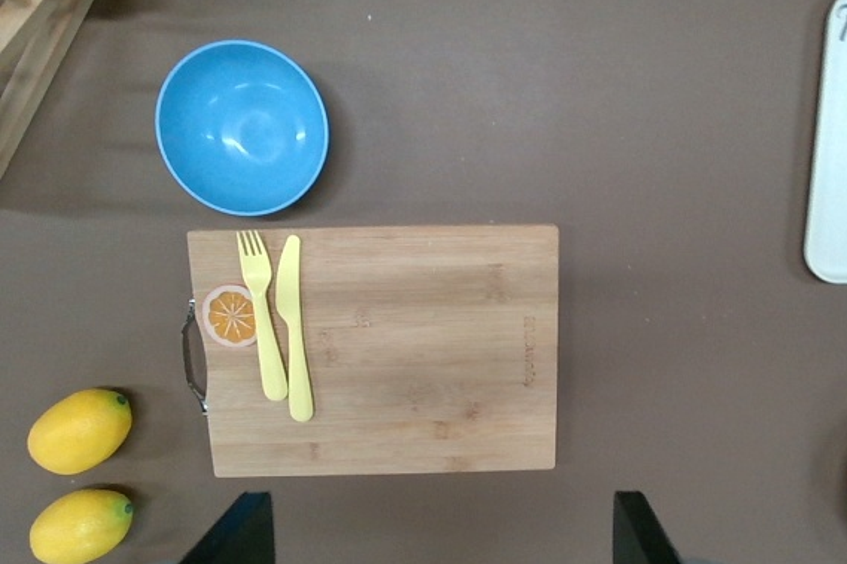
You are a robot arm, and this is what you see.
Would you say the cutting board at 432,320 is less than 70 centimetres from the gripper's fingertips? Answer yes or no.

yes

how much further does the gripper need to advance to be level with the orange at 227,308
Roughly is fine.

36 centimetres

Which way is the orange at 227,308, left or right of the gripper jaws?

left

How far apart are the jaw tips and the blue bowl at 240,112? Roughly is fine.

44 centimetres

